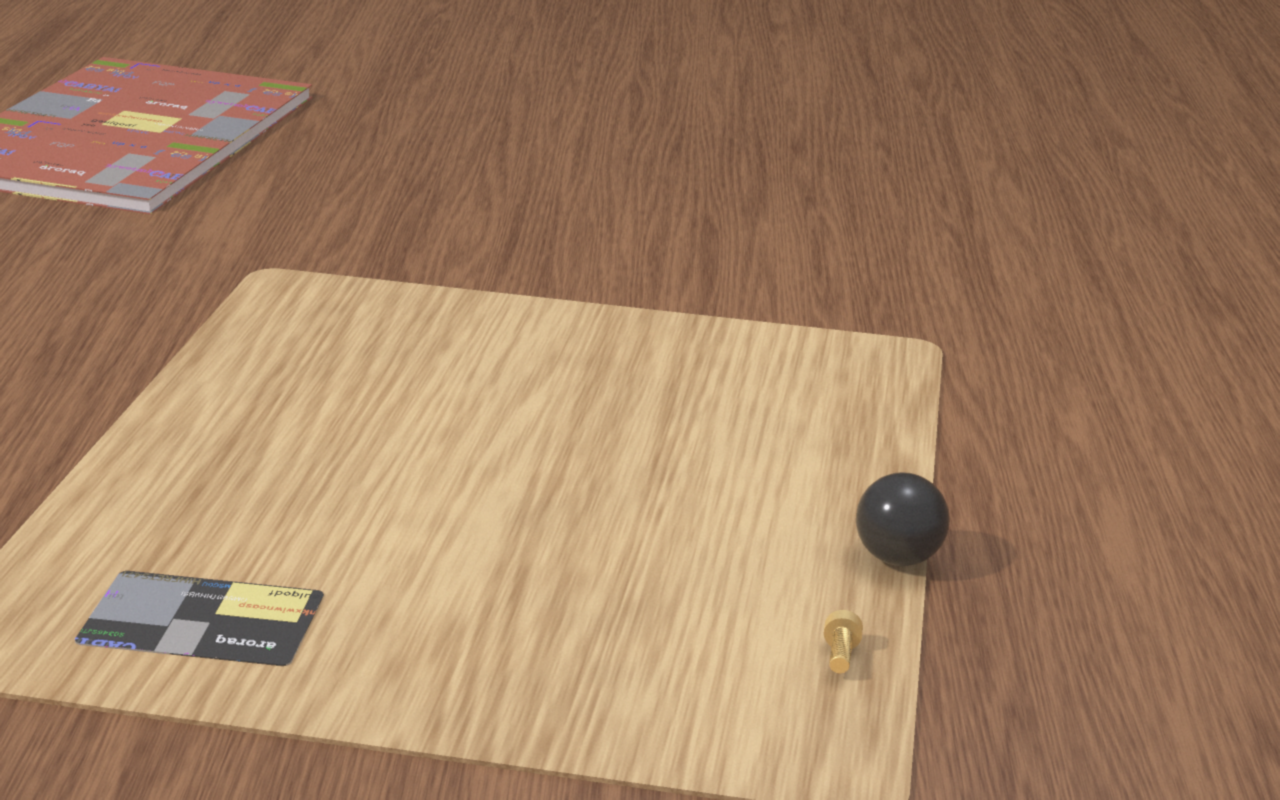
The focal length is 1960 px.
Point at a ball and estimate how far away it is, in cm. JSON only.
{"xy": [902, 519], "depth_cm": 81.5}
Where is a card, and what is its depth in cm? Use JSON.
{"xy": [201, 618], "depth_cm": 77.8}
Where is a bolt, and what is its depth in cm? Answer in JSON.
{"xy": [842, 637], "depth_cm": 76.8}
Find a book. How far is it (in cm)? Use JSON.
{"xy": [135, 131], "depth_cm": 126.0}
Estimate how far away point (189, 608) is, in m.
0.78
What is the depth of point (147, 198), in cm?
115.7
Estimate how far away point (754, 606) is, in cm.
80.6
